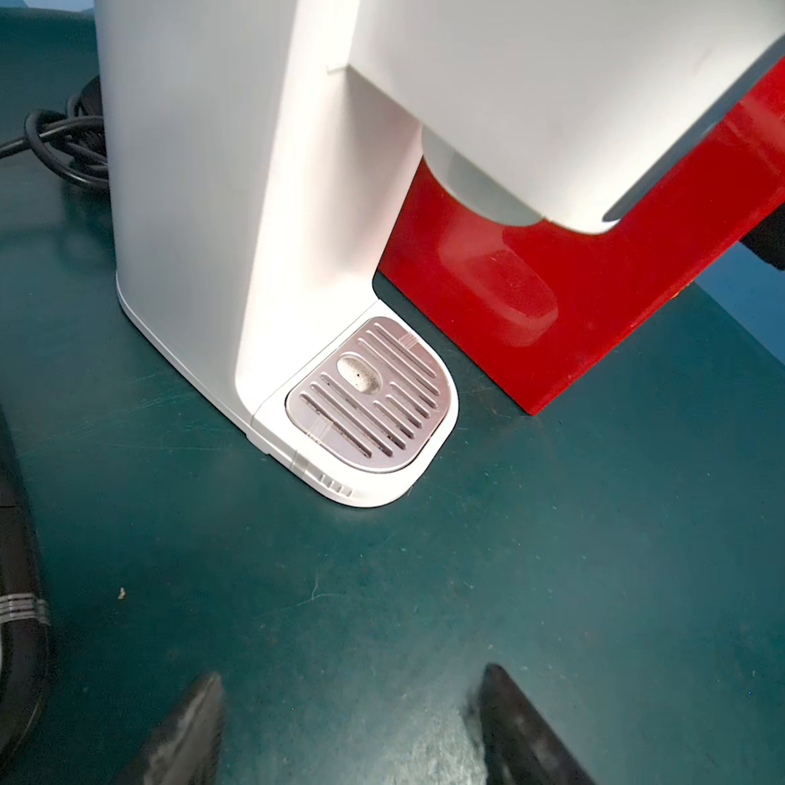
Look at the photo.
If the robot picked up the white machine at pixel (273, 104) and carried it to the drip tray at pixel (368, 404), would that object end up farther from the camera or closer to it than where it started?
farther
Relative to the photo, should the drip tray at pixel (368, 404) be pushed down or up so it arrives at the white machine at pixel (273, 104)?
up
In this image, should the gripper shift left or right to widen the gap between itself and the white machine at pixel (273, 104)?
right
